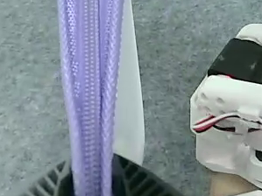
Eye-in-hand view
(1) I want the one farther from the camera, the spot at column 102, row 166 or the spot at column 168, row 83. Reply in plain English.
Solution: Given the spot at column 102, row 166 and the spot at column 168, row 83, the farther one from the lens is the spot at column 168, row 83.
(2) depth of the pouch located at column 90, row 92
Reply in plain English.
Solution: The depth of the pouch located at column 90, row 92 is 12.2 centimetres.
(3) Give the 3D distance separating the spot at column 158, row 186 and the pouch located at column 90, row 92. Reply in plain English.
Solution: The straight-line distance between the spot at column 158, row 186 and the pouch located at column 90, row 92 is 3.5 centimetres.
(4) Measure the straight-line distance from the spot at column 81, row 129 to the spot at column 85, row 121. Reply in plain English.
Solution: The direct distance between the spot at column 81, row 129 and the spot at column 85, row 121 works out to 0.3 centimetres.
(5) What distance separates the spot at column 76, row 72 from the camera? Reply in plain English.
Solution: The range from the camera to the spot at column 76, row 72 is 12.3 centimetres.
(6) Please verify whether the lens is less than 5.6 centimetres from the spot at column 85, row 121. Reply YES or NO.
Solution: NO
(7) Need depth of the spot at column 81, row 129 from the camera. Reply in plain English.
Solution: From where the picture was taken, the spot at column 81, row 129 is about 12.0 centimetres away.
